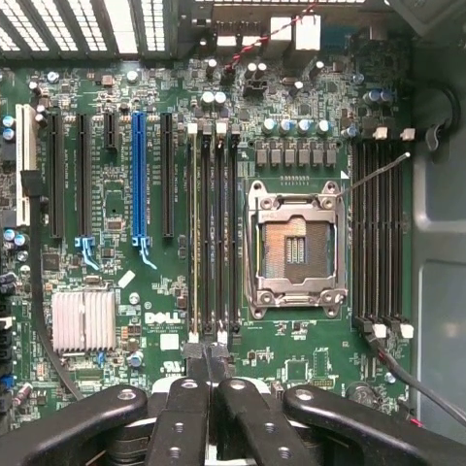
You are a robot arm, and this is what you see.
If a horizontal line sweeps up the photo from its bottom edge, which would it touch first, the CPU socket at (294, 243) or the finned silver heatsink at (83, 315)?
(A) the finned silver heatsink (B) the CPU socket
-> (A)
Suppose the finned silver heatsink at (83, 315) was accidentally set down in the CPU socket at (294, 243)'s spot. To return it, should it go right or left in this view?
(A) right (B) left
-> (B)
